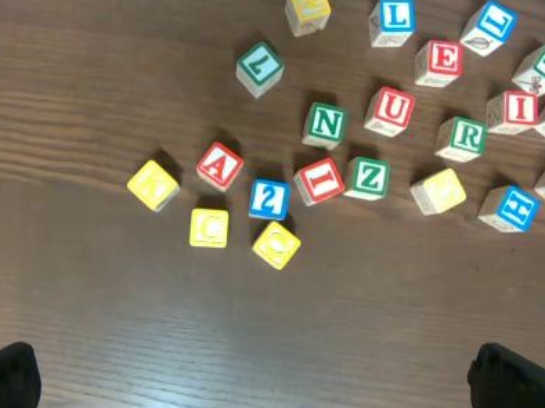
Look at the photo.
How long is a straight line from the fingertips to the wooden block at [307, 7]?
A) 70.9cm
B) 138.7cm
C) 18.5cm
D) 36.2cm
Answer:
D
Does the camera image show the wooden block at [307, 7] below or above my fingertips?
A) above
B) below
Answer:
A
